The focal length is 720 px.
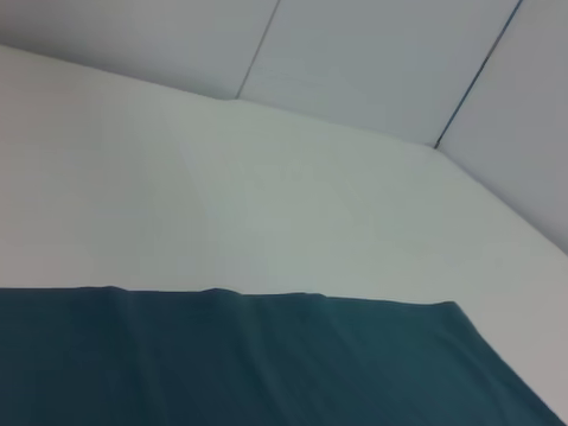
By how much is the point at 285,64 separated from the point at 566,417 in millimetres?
553

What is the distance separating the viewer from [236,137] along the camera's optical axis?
0.838m

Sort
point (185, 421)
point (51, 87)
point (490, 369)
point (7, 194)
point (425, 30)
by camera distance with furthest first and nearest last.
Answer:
point (425, 30) > point (51, 87) > point (490, 369) > point (7, 194) > point (185, 421)

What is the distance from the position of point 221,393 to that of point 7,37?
519 mm

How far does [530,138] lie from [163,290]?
73.2 centimetres

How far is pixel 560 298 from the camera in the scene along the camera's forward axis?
84.5cm

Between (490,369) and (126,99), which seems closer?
(490,369)

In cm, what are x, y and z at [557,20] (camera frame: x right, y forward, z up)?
(38.5, 104.9, 27.2)

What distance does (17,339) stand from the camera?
402 millimetres

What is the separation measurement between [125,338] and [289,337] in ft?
0.430

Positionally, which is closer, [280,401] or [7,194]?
[280,401]

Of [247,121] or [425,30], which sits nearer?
[247,121]

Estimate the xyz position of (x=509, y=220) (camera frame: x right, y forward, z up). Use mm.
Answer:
(309, 1021, -10)

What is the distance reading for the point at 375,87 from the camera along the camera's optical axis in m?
1.055

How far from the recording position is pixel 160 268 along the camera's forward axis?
20.90 inches

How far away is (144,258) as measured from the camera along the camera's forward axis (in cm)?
53.3

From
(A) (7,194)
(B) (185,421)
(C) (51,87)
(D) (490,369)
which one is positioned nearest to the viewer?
(B) (185,421)

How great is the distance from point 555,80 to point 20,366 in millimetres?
885

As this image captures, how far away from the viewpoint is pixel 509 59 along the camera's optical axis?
110.3 centimetres

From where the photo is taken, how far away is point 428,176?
40.71 inches

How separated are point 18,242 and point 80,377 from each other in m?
0.129

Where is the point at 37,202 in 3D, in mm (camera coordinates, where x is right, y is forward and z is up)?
(-186, 537, 8)

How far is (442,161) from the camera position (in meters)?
1.132
